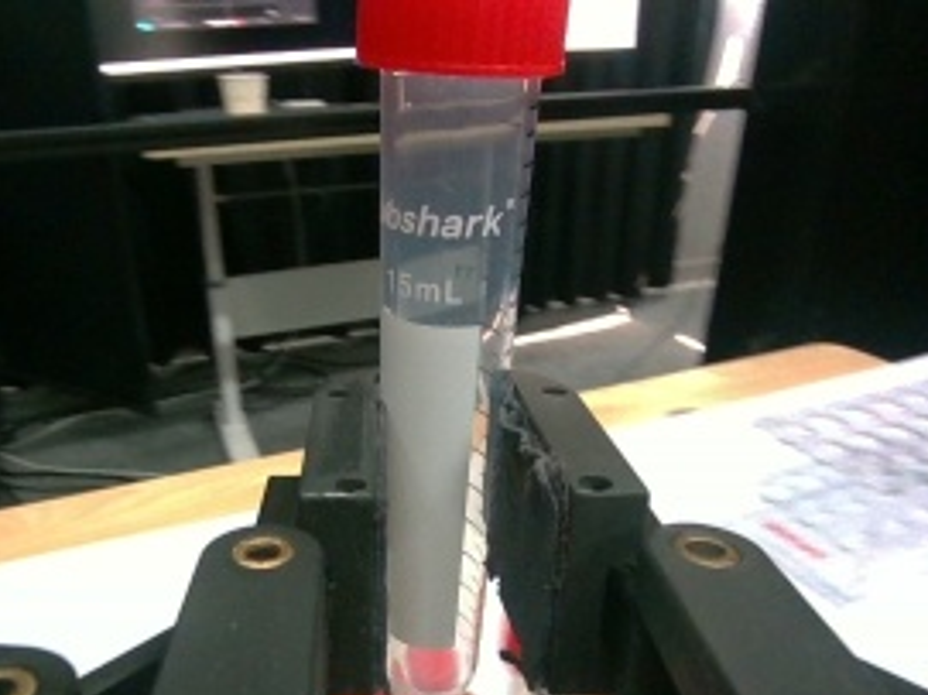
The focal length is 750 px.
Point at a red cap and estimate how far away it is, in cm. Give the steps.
Position in the image: (464, 39)
Edges: (357, 39), (563, 39)
Size in the image = 563 - 357 = 206 px
Physical size ≈ 1.9 cm
Distance from the camera = focal length · physical size / size in the image = 750 · 1.9 / 206 = 6.9 cm
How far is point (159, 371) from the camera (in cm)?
224.4
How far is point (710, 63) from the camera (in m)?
2.461
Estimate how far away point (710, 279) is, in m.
2.871
